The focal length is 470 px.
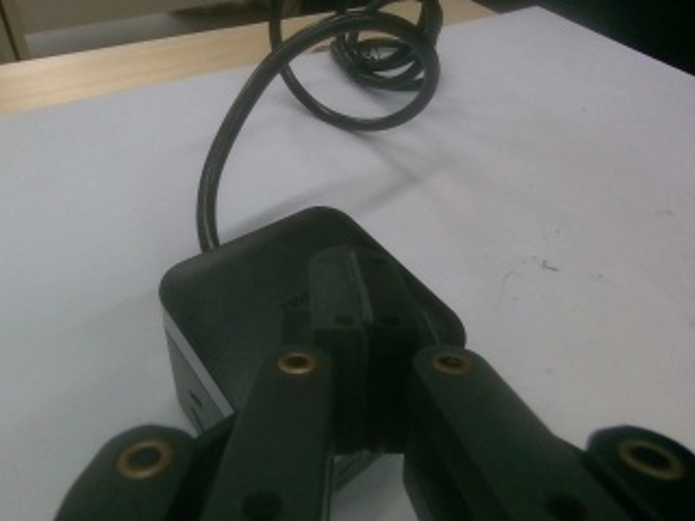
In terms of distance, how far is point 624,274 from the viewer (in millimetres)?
236

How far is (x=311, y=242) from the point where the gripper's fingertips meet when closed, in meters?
0.022

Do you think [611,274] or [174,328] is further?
[611,274]

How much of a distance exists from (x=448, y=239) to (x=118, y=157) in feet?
0.540

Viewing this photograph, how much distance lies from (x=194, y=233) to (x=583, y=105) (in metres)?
0.300

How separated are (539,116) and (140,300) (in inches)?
11.24

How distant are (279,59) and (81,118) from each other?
132 millimetres

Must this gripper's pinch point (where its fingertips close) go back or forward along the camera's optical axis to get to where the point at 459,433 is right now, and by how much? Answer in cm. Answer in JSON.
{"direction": "back", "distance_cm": 5.5}

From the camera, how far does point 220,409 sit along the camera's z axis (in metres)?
0.101

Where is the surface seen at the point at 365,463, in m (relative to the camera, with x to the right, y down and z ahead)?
(0.005, 0.059, 0.136)

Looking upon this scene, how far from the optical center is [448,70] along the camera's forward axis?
354mm

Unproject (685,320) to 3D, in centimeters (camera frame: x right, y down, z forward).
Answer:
(14.8, 2.6, 22.2)

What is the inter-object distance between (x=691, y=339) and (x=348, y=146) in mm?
183

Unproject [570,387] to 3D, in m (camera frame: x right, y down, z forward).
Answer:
(0.083, 0.048, 0.185)

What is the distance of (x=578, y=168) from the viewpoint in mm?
294

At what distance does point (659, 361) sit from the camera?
0.203 metres

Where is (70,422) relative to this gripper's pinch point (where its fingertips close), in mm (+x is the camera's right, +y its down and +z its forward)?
(-84, 42, 23)

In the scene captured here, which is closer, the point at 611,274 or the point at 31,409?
the point at 31,409

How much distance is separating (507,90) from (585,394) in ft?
0.792

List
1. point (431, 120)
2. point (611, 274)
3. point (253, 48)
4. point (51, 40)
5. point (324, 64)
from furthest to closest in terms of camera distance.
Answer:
point (51, 40)
point (253, 48)
point (324, 64)
point (431, 120)
point (611, 274)

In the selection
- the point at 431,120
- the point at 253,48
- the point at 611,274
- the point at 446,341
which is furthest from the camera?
the point at 253,48

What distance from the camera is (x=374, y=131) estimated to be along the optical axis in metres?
0.271

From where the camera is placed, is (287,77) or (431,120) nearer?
(287,77)

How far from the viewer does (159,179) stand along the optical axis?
0.217m

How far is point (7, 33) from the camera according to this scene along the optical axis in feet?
3.649

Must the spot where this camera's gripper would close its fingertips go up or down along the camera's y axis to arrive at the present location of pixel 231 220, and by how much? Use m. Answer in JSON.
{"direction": "up", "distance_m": 0.026}

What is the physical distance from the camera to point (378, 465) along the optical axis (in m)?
0.149
